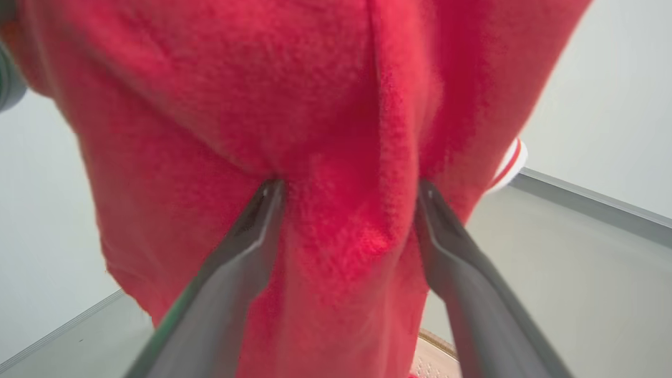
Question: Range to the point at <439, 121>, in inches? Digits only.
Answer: 4.2

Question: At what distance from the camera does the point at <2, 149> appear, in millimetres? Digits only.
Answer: 463

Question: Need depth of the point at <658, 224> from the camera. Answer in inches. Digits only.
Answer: 26.0

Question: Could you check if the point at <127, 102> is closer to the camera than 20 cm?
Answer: yep

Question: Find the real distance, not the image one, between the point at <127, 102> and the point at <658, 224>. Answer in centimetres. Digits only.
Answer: 88.4

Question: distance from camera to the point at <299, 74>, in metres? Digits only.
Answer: 0.090

